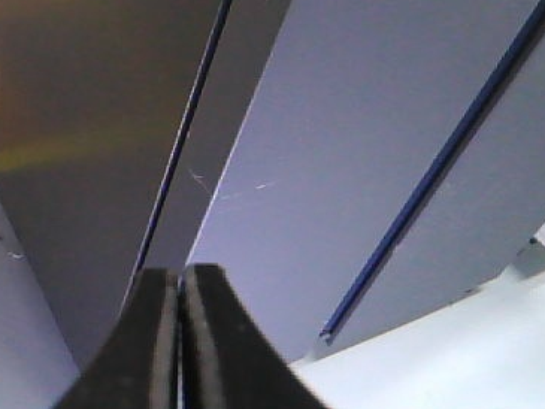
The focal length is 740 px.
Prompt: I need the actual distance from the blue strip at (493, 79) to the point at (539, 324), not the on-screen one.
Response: Roughly 80.9 cm.

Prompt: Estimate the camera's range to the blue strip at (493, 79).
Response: Roughly 90.6 cm.

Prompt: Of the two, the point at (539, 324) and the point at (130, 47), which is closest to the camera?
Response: The point at (130, 47).

